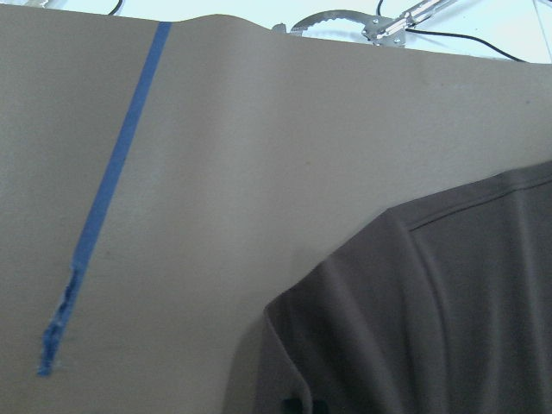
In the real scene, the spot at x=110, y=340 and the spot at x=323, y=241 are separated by 5.0 inches, point to point.
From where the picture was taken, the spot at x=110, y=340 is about 8.1 inches away.
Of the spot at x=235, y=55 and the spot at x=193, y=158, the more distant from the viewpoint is the spot at x=235, y=55.
